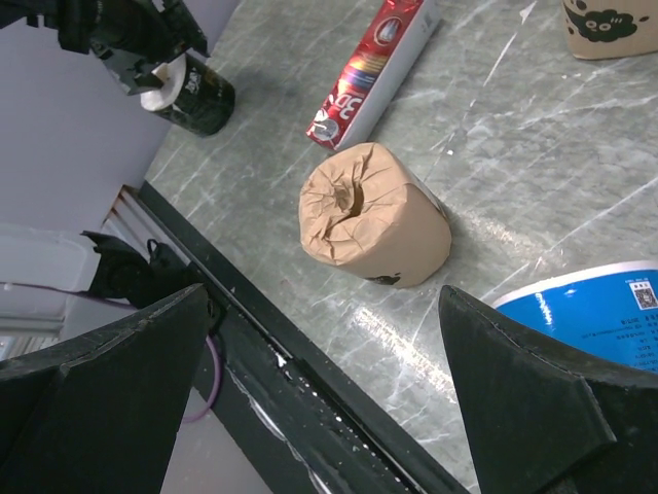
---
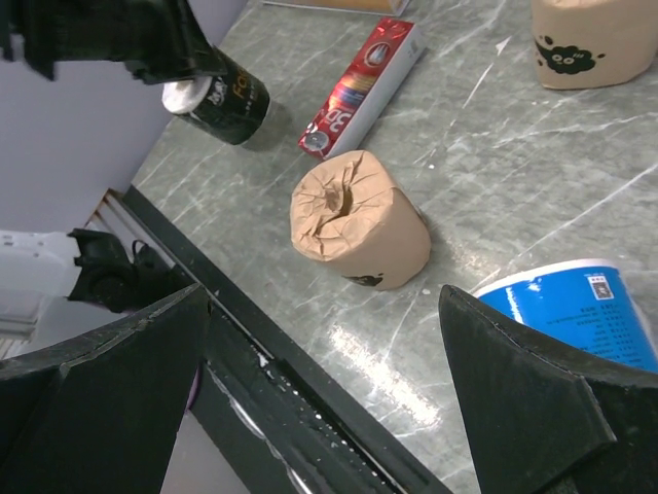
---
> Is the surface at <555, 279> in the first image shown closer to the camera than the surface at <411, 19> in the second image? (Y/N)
Y
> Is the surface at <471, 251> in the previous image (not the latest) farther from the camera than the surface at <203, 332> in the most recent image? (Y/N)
Y
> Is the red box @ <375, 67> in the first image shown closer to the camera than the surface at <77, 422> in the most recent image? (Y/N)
N
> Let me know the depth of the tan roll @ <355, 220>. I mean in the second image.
34 centimeters
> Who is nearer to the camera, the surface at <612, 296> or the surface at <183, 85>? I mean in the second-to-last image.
the surface at <612, 296>
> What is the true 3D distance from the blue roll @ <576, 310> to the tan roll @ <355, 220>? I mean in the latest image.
17 centimeters
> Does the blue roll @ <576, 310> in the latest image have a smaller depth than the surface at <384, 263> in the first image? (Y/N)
Y
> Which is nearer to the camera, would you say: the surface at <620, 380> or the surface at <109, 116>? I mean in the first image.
the surface at <620, 380>
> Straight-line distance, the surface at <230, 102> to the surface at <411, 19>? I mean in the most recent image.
26 centimeters
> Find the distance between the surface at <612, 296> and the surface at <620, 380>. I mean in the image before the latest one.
20 centimeters
